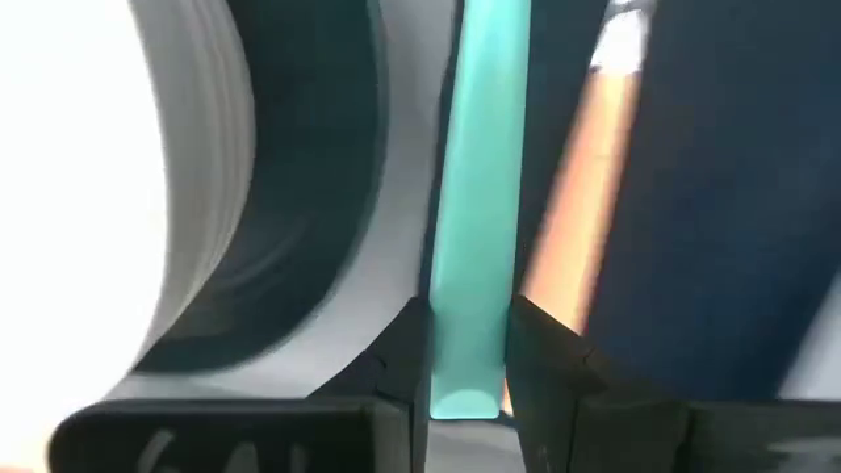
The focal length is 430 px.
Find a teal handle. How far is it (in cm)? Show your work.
Location: (471, 284)
Edges: (439, 206), (517, 212)
Size in the image = sqrt((517 - 439)**2 + (212 - 206)**2) = 78 px
Real size ~ 1.8 cm
Depth = focal length * real size / size in the image = 430 * 1.8 / 78 = 9.9 cm
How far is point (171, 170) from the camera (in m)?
0.072
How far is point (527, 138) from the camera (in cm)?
12.1
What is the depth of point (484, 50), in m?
0.093
